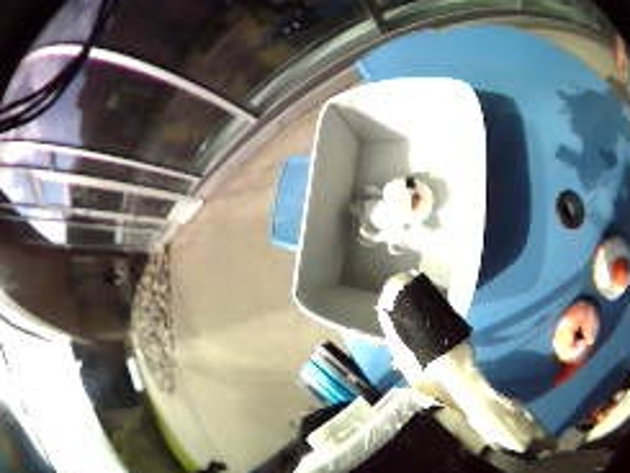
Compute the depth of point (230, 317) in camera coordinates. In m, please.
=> The camera sees point (230, 317) at a depth of 1.99 metres.
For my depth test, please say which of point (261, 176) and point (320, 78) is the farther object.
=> Depth comparison of point (261, 176) and point (320, 78): the farther is point (261, 176).
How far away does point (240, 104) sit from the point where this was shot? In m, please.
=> The z-distance from the camera to point (240, 104) is 1.44 metres.
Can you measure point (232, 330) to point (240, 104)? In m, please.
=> The vector from point (232, 330) to point (240, 104) has a length of 2.27 metres.
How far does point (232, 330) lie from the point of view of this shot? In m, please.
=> Looking through the camera, point (232, 330) is about 1.96 metres away.
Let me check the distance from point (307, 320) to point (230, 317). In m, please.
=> The Euclidean distance from point (307, 320) to point (230, 317) measures 1.11 metres.
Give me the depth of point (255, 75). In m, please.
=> In this image, the depth of point (255, 75) is roughly 1.31 metres.
